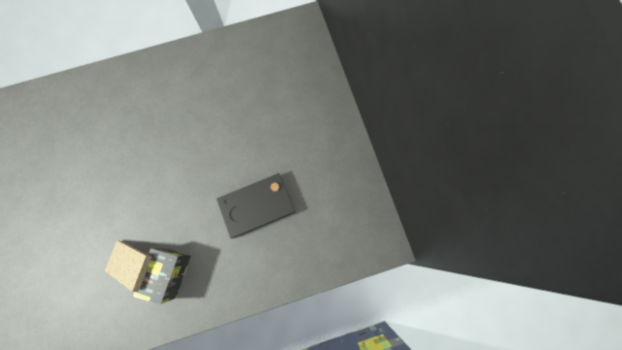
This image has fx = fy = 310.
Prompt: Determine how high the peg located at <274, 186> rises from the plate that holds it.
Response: about 0.007 meters

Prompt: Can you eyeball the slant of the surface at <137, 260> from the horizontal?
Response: about 34°

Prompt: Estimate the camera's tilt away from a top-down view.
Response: about 13°

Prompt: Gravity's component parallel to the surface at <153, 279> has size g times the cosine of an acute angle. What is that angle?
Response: about 90°

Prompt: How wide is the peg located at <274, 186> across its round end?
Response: about 0.017 meters

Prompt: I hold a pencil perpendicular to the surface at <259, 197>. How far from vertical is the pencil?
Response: about 0°

